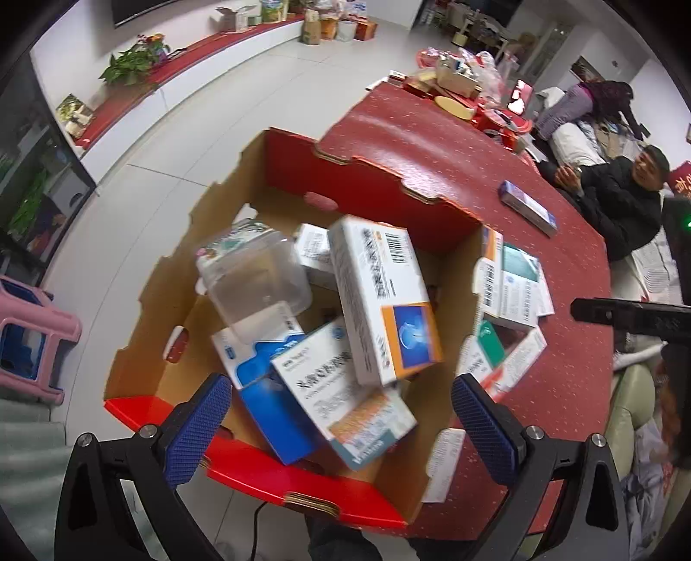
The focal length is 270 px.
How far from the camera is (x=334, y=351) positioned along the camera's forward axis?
8.39 inches

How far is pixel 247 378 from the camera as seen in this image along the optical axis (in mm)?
208

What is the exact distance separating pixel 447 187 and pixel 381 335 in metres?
0.305

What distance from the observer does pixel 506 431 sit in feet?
0.216

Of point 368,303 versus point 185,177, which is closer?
point 368,303

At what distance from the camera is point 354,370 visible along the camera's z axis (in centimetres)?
21.2

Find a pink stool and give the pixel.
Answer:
(39,340)

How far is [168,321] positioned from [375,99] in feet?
1.749

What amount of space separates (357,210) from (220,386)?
0.813 ft

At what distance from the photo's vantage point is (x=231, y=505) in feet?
1.947

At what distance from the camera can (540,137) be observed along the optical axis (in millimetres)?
1551

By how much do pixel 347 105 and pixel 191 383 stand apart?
1.583m

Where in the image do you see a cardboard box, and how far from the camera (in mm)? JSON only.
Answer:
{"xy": [276, 474], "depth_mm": 173}

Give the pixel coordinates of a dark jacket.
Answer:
[626, 202]

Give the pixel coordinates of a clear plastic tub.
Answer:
[255,276]

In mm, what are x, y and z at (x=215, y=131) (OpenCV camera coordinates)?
(-626, -825, 1021)

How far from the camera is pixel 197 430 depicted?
0.249 feet

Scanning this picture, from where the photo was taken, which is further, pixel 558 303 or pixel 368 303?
pixel 558 303

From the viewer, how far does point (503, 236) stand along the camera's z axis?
14.39 inches

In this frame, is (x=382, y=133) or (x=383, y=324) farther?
(x=382, y=133)

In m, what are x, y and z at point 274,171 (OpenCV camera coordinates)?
(-0.078, -0.146, 0.275)
